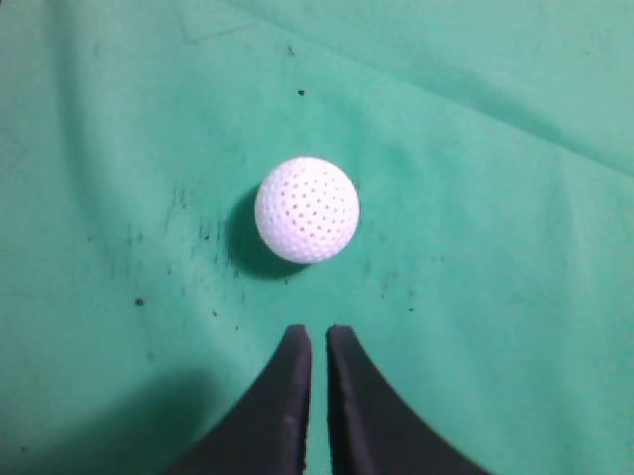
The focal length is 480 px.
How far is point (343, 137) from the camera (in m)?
0.21
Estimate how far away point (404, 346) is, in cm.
21.3
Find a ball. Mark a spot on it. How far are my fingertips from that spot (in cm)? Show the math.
Where the fingertips would meet: at (314, 321), depth: about 12.1 cm
Ball: at (307, 210), depth: about 17.5 cm
Forward = object depth - fingertip depth = 17.5 - 12.1 = 5.4 cm
Right of the fingertips: about -0.3 cm
Down from the fingertips: about -2.9 cm
Total distance = sqrt(forward^2 + right^2 + down^2) = sqrt(5.4^2 + (-0.3)^2 + (-2.9)^2) = 6.1 cm
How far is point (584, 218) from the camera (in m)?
0.21
